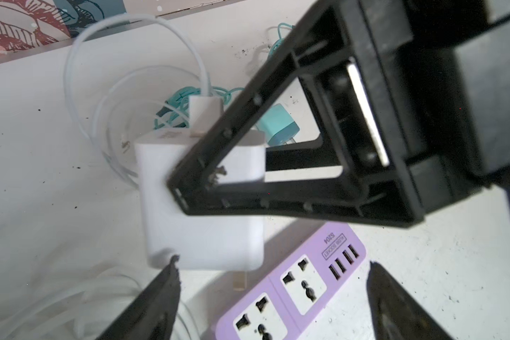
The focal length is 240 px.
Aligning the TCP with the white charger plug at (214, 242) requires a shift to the left.
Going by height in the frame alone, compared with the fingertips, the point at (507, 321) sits lower.
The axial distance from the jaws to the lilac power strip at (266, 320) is 4.8 cm.
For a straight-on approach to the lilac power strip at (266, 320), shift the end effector 0.4 cm to the left and 12.4 cm down.
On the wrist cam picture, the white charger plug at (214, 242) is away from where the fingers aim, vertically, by 1.2 cm up.
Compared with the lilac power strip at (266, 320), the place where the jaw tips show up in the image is higher.
